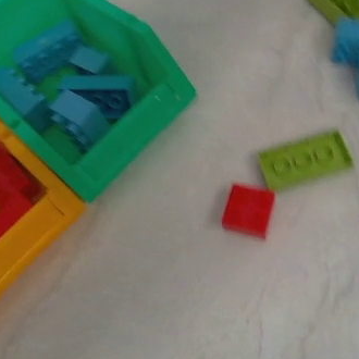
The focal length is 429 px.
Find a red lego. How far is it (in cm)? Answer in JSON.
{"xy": [248, 210], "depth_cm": 29.8}
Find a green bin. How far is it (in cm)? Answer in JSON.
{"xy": [161, 89], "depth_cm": 32.6}
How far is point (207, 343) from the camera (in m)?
0.284
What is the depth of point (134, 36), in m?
0.322
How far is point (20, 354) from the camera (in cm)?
30.3
